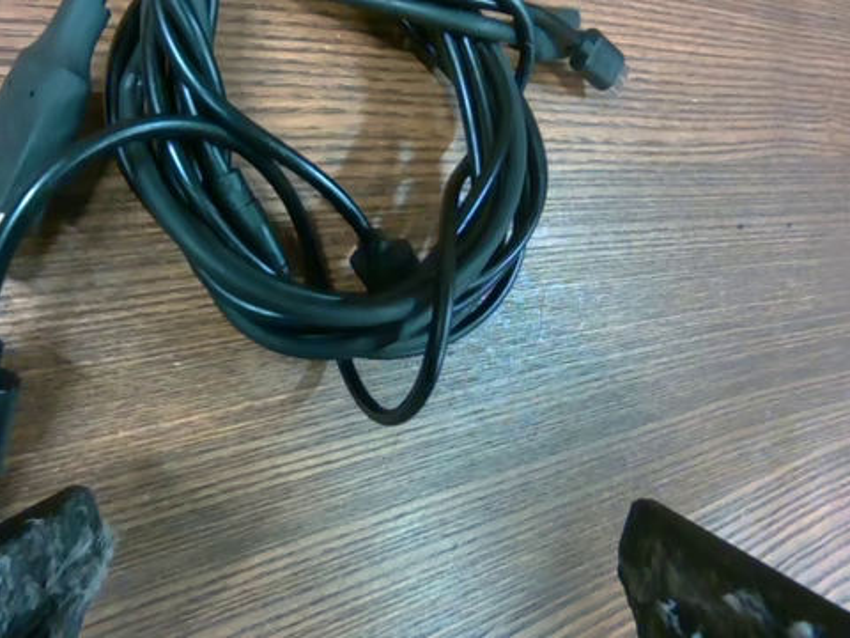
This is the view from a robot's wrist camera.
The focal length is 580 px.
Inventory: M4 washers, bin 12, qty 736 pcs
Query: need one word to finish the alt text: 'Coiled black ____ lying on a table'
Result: cable
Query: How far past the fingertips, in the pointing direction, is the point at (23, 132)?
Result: Around 0.022 metres.
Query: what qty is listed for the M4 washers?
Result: 736 pcs
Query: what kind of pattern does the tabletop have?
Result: streaky wood grain
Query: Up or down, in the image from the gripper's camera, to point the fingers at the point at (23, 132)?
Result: Up.
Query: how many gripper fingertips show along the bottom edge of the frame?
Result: Two fingertips show, one in each bottom corner.
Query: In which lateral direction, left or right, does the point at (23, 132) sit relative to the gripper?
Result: Left.
